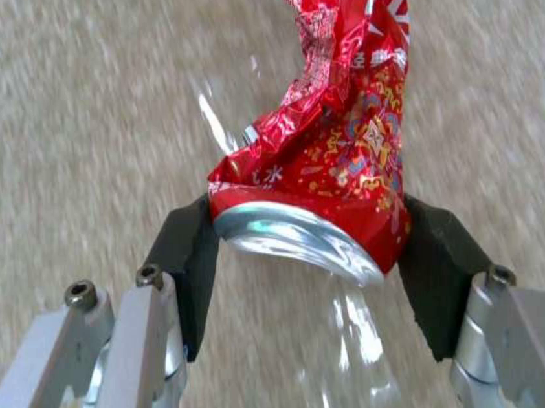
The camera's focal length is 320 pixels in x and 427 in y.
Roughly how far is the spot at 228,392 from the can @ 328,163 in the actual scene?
approximately 9.5 cm
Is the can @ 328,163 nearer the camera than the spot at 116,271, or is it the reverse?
the can @ 328,163
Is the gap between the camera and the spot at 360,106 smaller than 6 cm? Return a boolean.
false
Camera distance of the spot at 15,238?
approximately 14.5 cm
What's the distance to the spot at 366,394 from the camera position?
approximately 15.1 cm
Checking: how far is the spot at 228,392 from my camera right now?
approximately 14.5 cm
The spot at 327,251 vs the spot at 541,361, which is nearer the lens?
the spot at 541,361
